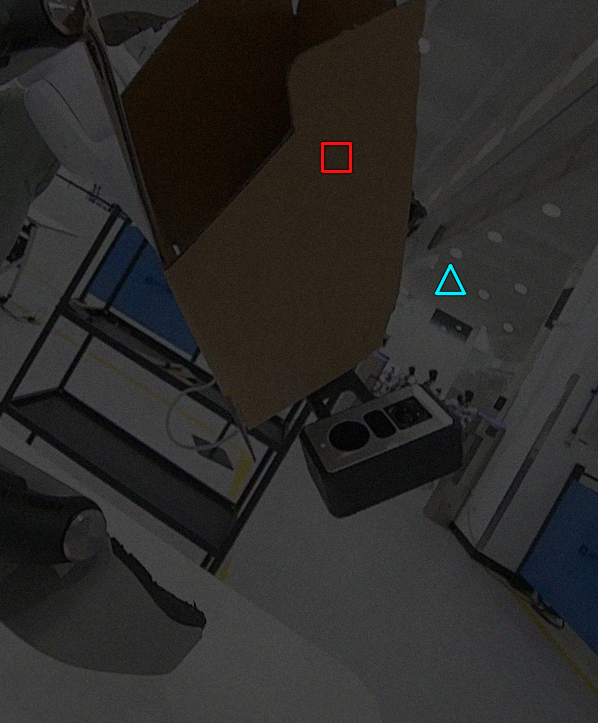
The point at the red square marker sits 118 mm from the camera.
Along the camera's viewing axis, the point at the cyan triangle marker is 5780 mm out.
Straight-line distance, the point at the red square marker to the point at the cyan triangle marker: 5989 mm.
